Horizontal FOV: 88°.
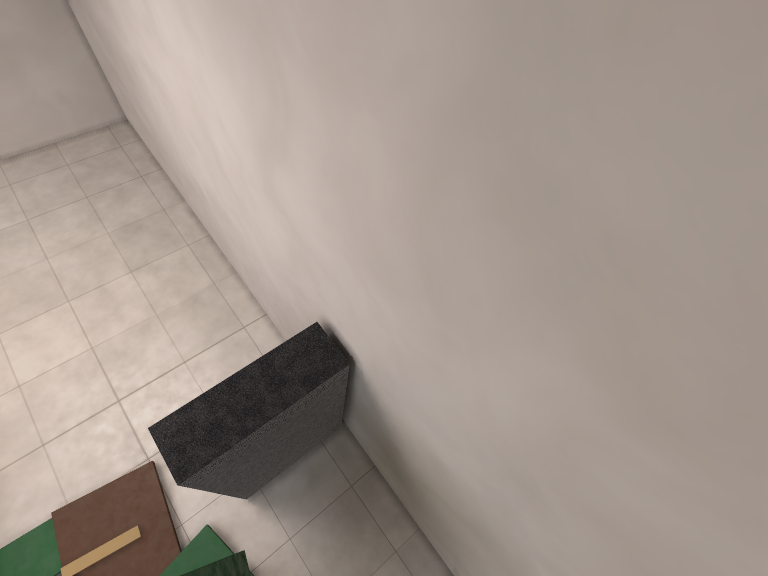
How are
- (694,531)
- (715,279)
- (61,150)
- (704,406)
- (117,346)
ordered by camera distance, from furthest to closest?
(61,150) → (117,346) → (694,531) → (704,406) → (715,279)

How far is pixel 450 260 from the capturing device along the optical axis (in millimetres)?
561

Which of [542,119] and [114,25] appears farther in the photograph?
[114,25]

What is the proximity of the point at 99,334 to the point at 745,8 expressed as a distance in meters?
2.675

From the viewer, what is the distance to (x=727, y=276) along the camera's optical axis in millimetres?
290

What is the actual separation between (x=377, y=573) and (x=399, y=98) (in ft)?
6.633

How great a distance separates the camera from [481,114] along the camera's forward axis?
39.1cm

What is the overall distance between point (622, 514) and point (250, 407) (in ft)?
3.044

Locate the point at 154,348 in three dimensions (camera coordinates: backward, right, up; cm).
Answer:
(-218.8, -126.0, -33.2)

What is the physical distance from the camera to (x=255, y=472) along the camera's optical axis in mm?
1547

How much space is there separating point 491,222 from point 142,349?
2.283 meters

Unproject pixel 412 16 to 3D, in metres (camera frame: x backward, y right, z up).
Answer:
(-0.397, 0.028, 0.270)

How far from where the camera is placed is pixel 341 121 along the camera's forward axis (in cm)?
60.3

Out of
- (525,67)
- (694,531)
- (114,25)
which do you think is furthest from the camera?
(114,25)

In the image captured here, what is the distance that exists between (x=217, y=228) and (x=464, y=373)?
188.9cm

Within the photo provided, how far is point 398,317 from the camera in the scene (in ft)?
2.669

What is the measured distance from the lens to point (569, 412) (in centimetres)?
52.2

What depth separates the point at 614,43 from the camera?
272mm

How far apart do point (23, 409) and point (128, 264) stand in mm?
899

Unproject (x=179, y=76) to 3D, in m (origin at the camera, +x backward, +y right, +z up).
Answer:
(-1.210, -0.621, 0.642)

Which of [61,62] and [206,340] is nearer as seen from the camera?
[206,340]

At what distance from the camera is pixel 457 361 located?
0.703 metres

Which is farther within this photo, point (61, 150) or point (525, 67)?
point (61, 150)
